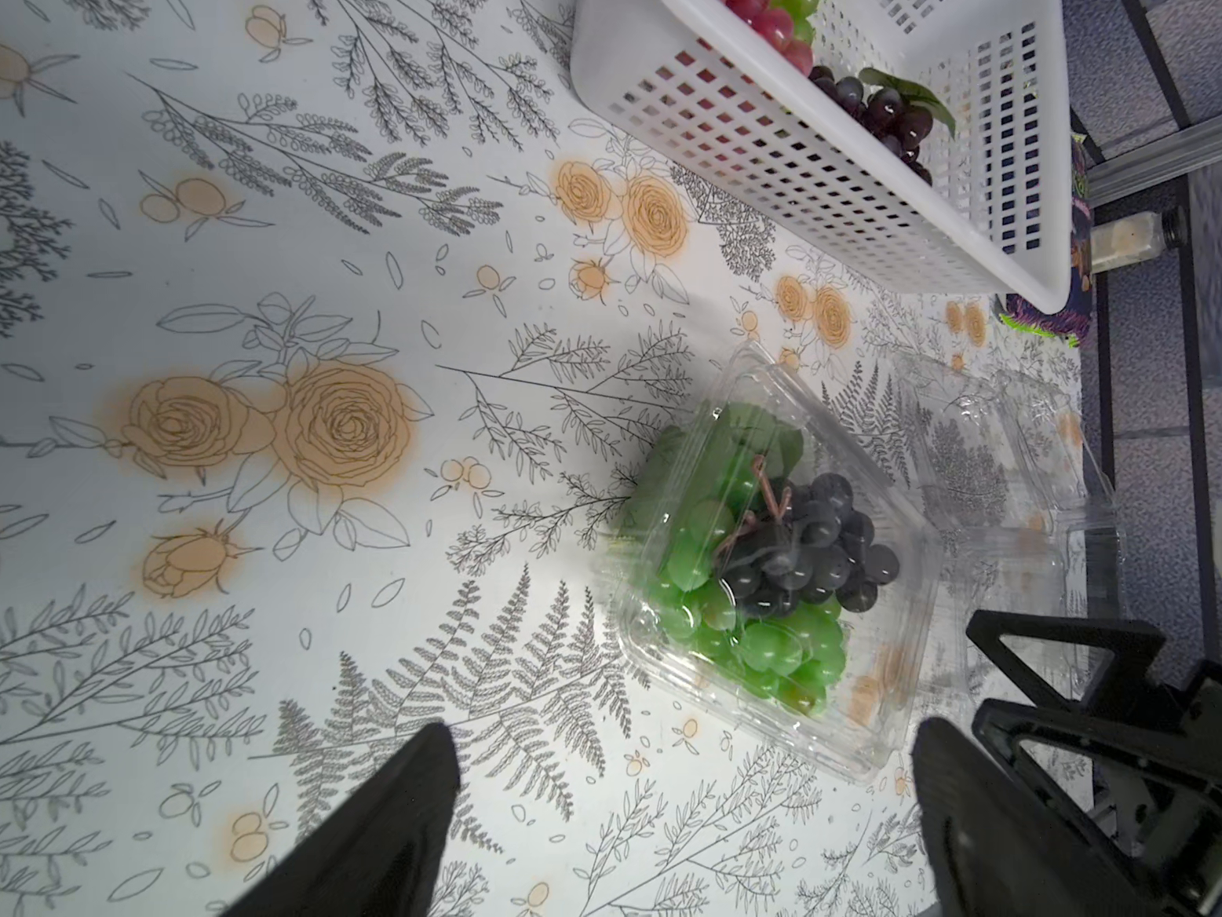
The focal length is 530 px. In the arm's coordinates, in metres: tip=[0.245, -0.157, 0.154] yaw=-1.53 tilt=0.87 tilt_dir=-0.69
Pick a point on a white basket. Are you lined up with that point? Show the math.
White basket: pixel (678, 74)
Where the gripper would land if lowered vertically: (453, 625)
Error right in the picture ≈ 0.052 m
Error up in the picture ≈ 0.196 m
Picture right, in the arm's axes = (cos(yaw), sin(yaw)) = (cos(-1.53), sin(-1.53)) = (0.041, -0.999)
Picture up, in the arm's axes = (-sin(yaw), cos(yaw)) = (0.999, 0.041)
Move = error right * picture right + error up * picture up = 0.052 * (0.041, -0.999) + 0.196 * (0.999, 0.041) = (0.198, -0.044) m
Goal = tip + move = (0.245, -0.157) + (0.198, -0.044) = (0.443, -0.201) m
Length of the move = sqrt(0.198^2 + (-0.044)^2) = 0.203 m
Lined up (within 0.02 m)? 0.203 >= 0.02, so no
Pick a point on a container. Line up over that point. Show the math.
Container: pixel (662, 568)
Where the gripper would land if lowered vertically: (453, 625)
Error right in the picture ≈ 0.062 m
Error up in the picture ≈ 0.019 m
Picture right, in the arm's axes = (cos(yaw), sin(yaw)) = (cos(-1.53), sin(-1.53)) = (0.041, -0.999)
Picture up, in the arm's axes = (-sin(yaw), cos(yaw)) = (0.999, 0.041)
Move = error right * picture right + error up * picture up = 0.062 * (0.041, -0.999) + 0.019 * (0.999, 0.041) = (0.022, -0.061) m
Goal = tip + move = (0.245, -0.157) + (0.022, -0.061) = (0.267, -0.218) m
Length of the move = sqrt(0.022^2 + (-0.061)^2) = 0.065 m
Lined up before the move (within 0.02 m)? 0.065 >= 0.02, so no
